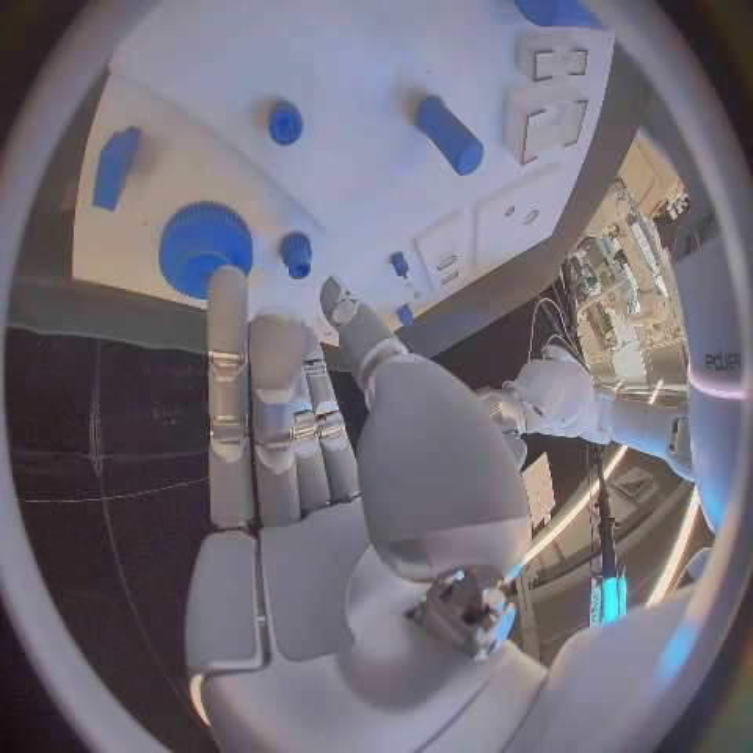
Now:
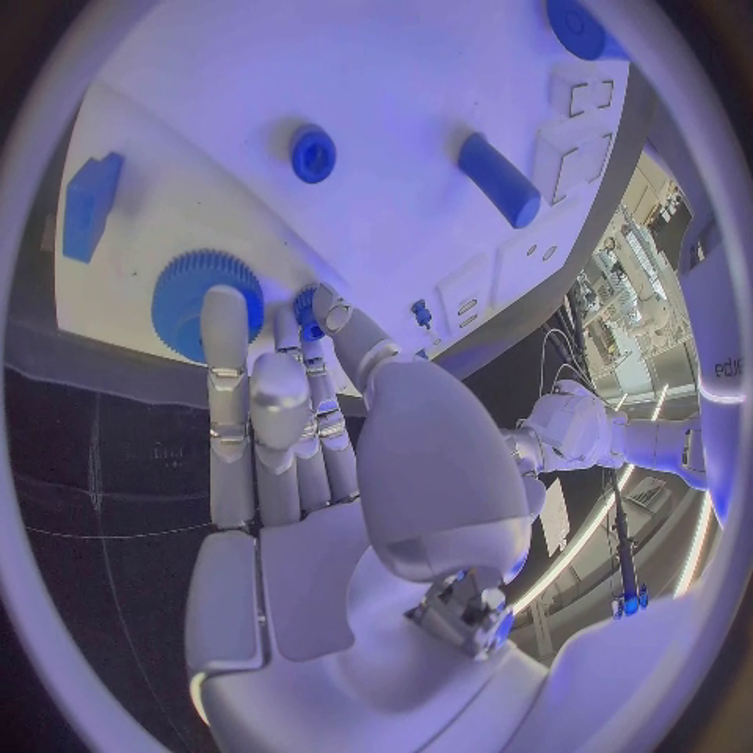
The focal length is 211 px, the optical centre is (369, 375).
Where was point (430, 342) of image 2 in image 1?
[412, 296]
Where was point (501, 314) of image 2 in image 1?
[486, 277]
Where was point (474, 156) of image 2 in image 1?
[428, 115]
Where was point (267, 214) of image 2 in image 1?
[255, 171]
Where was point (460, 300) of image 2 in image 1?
[438, 254]
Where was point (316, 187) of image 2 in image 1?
[289, 147]
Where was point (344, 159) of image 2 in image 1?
[311, 124]
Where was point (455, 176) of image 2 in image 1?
[414, 135]
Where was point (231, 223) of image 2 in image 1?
[226, 179]
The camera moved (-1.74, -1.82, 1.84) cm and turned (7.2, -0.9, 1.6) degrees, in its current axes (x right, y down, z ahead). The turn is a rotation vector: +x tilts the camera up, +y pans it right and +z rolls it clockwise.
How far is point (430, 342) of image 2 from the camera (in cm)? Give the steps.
Same point in image 1: (412, 296)
Lens distortion: too large to triangulate
Estimated depth ≈ 27.2 cm
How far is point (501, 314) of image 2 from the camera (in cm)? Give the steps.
Same point in image 1: (486, 277)
Lens distortion: too large to triangulate
Estimated depth ≈ 30.4 cm
